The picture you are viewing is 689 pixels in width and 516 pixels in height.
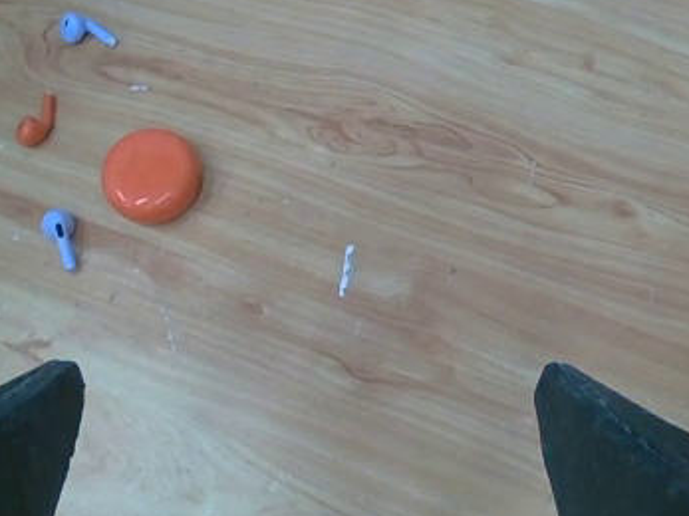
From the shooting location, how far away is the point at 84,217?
15.59 inches

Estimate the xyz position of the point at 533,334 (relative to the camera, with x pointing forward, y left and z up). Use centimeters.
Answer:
(35.3, -8.6, -3.5)

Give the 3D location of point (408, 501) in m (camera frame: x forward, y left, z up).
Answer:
(0.333, -0.028, -0.106)

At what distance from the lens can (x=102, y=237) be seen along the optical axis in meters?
0.391

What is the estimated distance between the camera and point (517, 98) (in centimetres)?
39.6

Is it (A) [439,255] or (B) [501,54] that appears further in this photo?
(B) [501,54]

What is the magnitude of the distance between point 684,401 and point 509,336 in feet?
0.264

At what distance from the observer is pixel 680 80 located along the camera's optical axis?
39.1cm

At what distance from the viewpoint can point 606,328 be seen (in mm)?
351

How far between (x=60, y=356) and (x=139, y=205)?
0.083 metres

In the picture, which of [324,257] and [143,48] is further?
[143,48]

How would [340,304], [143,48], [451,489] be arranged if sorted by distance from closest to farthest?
[451,489] → [340,304] → [143,48]

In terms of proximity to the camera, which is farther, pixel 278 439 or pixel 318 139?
pixel 318 139

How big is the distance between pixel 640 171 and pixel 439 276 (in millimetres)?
111

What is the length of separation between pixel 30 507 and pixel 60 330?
26.4 cm

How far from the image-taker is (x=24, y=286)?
38.6 centimetres

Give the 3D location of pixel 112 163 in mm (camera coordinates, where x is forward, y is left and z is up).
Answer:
(382, 115, 46)

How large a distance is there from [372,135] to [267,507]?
0.618ft

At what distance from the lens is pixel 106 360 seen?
0.368 m

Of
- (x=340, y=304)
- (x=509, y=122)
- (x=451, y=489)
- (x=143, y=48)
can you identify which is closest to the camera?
(x=451, y=489)

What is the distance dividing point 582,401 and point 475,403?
223 mm

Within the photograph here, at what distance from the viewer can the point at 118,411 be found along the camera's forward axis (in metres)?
0.359

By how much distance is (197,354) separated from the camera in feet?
1.198
